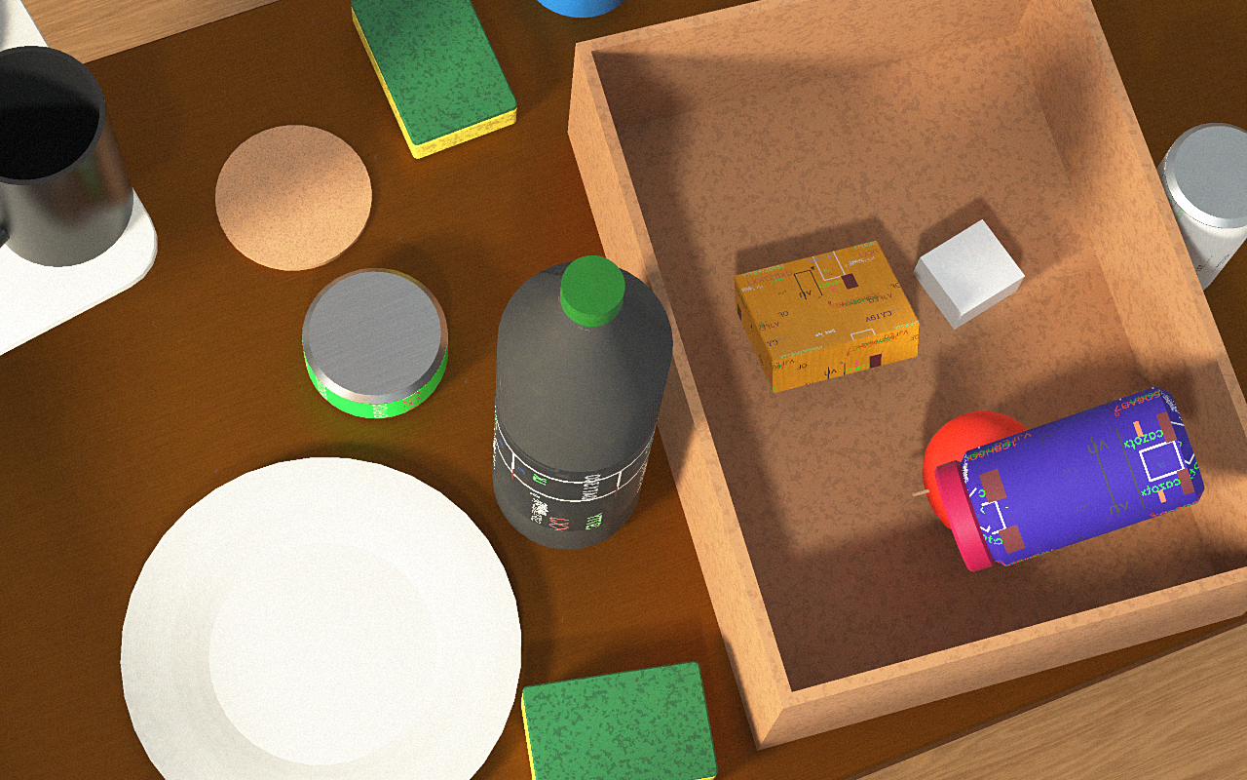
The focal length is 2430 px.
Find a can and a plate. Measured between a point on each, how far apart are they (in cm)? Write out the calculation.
Can: at (375, 342), depth: about 141.5 cm
Plate: at (321, 632), depth: about 138.9 cm
Gap across the image: about 16.8 cm
Depth gap = 141.5 - 138.9 = 2.6 cm
Total distance = sqrt(gap across the image^2 + depth gap^2) = sqrt(16.8^2 + 2.6^2) = 17.0 cm
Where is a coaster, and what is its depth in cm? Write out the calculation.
Location: (293, 197)
Opposite edges: (215, 197), (371, 197)
Apparent size = 371 - 215 = 156 px
Physical size: about 9.4 cm
Distance = focal length * physical size / apparent size = 2430 * 9.4 / 156 = 146.4 cm
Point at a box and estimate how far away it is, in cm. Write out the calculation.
Location: (826, 316)
Opposite edges: (747, 336), (905, 295)
Apparent size = sqrt((905 - 747)^2 + (336 - 295)^2) = 163 px
Physical size: about 9.6 cm
Distance = focal length * physical size / apparent size = 2430 * 9.6 / 163 = 143.1 cm
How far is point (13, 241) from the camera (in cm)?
130.8
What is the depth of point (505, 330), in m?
1.205
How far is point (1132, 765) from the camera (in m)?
2.026
